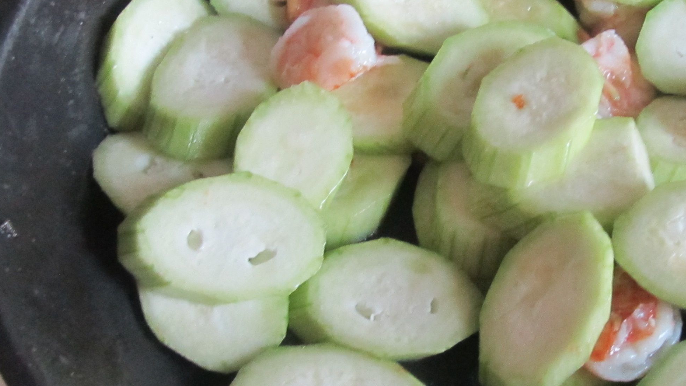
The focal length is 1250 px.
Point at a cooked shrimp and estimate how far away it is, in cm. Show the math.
Position in the image: (632, 332)
Endpoints: (612, 380), (650, 293)
Apparent size = √((650 − 612)² + (380 − 293)²) = 95 px
Real size ≈ 2.4 cm
Distance from the camera = focal length × real size ÷ apparent size = 1250 × 2.4 ÷ 95 = 31.6 cm
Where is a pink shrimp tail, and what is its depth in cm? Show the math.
Position in the image: (324, 48)
Endpoints: (273, 65), (368, 34)
Apparent size = √((368 − 273)² + (65 − 34)²) = 100 px
Real size ≈ 2.8 cm
Distance from the camera = focal length × real size ÷ apparent size = 1250 × 2.8 ÷ 100 = 35.0 cm
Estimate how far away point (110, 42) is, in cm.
34.5
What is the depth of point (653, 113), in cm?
36.1
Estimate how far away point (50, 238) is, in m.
0.32
